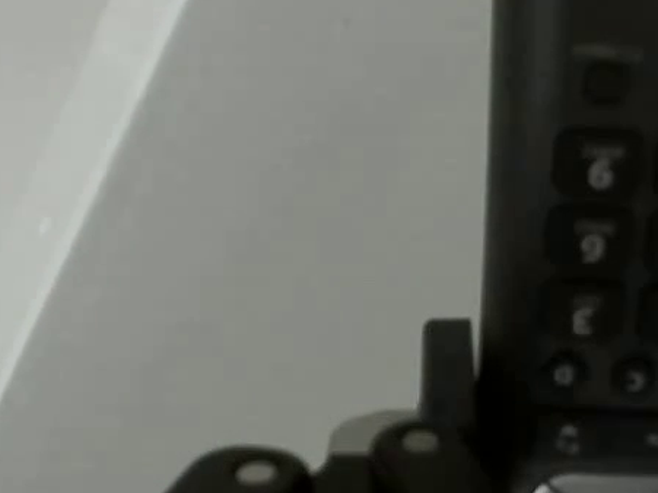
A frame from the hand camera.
| larger camera distance point [571, 363] or the shelf at [202, 184] | shelf at [202, 184] |
| farther from viewpoint point [582, 344] vs point [272, 117] | point [272, 117] |
| farther from camera (point [79, 311] vs point [550, 449]) | point [79, 311] |
| camera-to-point [177, 40] distance (centimeters) | 19.1 |
